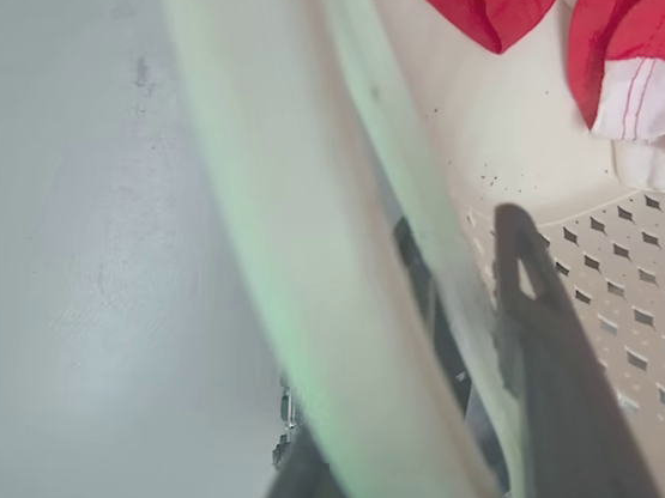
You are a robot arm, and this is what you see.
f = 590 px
Q1. Estimate depth: point [578, 236]. I need it in mm. Tell me briefly.
A1. 240 mm.

Q2. What depth would a depth sensor at the camera report for point [585, 34]? I need it in mm. Tell me briefly.
A2. 213 mm.

Q3. What depth would a depth sensor at the camera report for point [647, 43]? I need it in mm. Answer in a sentence.
A3. It's about 201 mm away.

Q4. Range to point [600, 129]? I need it in mm. Tell me briefly.
A4. Depth: 228 mm.

Q5. Tell me the distance from the viewpoint to point [610, 177]. I need it in mm. Answer in a sentence.
A5. It's 244 mm away.

